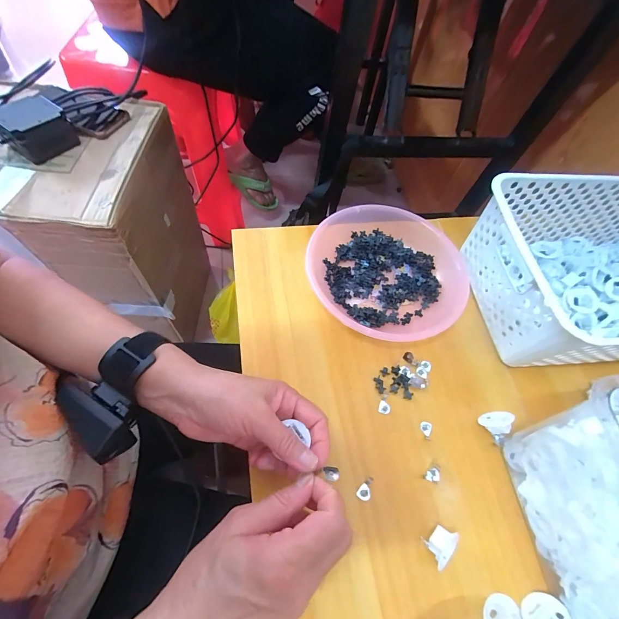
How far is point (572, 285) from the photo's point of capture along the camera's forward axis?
420mm

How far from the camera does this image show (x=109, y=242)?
47.4 cm

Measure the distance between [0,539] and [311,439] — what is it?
20.7 cm

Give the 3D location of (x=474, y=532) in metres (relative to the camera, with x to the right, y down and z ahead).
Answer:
(0.153, 0.205, 0.301)

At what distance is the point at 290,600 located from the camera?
193 millimetres

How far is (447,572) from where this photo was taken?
28.1cm

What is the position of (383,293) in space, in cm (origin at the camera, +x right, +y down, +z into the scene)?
(9.2, -1.9, 40.3)

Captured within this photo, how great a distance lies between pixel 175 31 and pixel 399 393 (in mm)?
686

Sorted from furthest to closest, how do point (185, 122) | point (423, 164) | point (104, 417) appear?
1. point (423, 164)
2. point (185, 122)
3. point (104, 417)

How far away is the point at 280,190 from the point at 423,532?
1074 millimetres

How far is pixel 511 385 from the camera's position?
36.9 centimetres

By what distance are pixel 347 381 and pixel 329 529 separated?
6.26 inches

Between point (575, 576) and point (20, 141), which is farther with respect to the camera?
point (20, 141)

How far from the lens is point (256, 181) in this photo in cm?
94.2

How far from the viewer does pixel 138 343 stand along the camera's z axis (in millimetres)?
268

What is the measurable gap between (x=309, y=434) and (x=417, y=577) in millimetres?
154

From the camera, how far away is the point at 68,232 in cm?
45.4

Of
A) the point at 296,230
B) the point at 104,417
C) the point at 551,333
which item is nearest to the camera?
the point at 104,417

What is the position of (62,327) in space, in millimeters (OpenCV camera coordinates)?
(-211, 15, 278)

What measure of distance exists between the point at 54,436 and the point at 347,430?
0.250 meters

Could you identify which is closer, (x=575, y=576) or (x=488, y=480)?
(x=575, y=576)

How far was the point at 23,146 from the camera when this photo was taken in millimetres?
456

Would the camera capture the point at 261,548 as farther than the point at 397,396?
No
